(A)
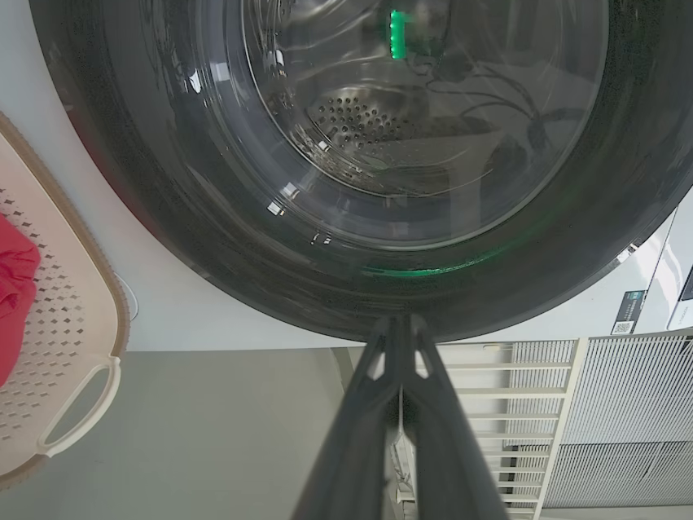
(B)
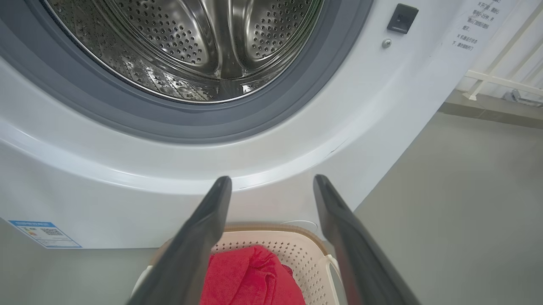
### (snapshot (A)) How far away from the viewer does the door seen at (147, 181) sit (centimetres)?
approximately 36.2 centimetres

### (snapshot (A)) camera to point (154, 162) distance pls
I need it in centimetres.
approximately 35.3 centimetres

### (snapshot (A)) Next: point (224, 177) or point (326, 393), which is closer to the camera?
point (224, 177)

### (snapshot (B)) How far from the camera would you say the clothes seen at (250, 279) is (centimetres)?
approximately 36.3 centimetres

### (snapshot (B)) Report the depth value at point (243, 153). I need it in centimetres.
approximately 29.6 centimetres

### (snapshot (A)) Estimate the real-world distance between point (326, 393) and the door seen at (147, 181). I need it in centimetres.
approximately 141.0 centimetres

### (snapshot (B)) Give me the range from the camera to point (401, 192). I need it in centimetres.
approximately 73.5 centimetres

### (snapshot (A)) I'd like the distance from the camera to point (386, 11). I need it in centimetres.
approximately 33.9 centimetres

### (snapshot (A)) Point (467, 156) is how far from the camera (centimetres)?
approximately 36.6 centimetres

